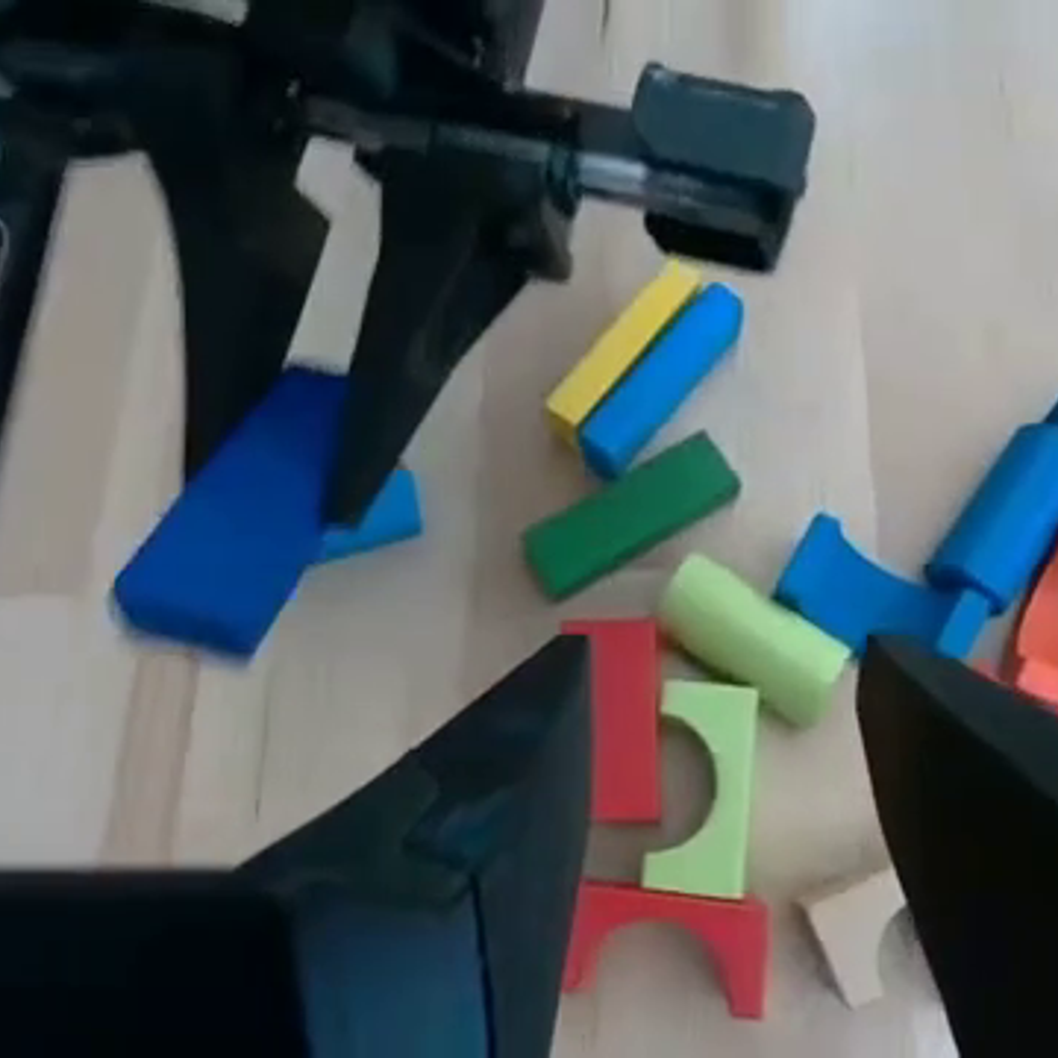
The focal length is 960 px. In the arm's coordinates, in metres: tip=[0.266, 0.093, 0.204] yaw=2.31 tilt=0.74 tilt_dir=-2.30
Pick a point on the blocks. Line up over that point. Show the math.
Blocks: pixel (1018, 559)
Spot straight below the gripper: (722, 815)
Error right in the picture ≈ 0.095 m
Error up in the picture ≈ 0.076 m
Picture right, in the arm's axes = (cos(yaw), sin(yaw)) = (cos(2.31), sin(2.31)) = (-0.674, 0.739)
Picture up, in the arm's axes = (-sin(yaw), cos(yaw)) = (-0.739, -0.674)
Move = error right × picture right + error up × picture up = 0.095 × (-0.674, 0.739) + 0.076 × (-0.739, -0.674) = (-0.120, 0.019) m
Goal = tip + move = (0.266, 0.093) + (-0.120, 0.019) = (0.146, 0.112) m
Distance to move = √((-0.120)² + 0.019²) = 0.121 m
Lined up already (within 0.02 m)? 0.121 ≥ 0.02, so no
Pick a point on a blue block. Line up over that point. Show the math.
Blue block: pixel (665, 380)
Spot straight below the gripper: (722, 815)
Error right in the picture ≈ -0.014 m
Error up in the picture ≈ 0.144 m
Picture right, in the arm's axes = (cos(yaw), sin(yaw)) = (cos(2.31), sin(2.31)) = (-0.674, 0.739)
Picture up, in the arm's axes = (-sin(yaw), cos(yaw)) = (-0.739, -0.674)
Move = error right × picture right + error up × picture up = -0.014 × (-0.674, 0.739) + 0.144 × (-0.739, -0.674) = (-0.097, -0.107) m
Goal = tip + move = (0.266, 0.093) + (-0.097, -0.107) = (0.169, -0.014) m
Distance to move = √((-0.097)² + (-0.107)²) = 0.144 m
Lined up already (within 0.02 m)? 0.144 ≥ 0.02, so no
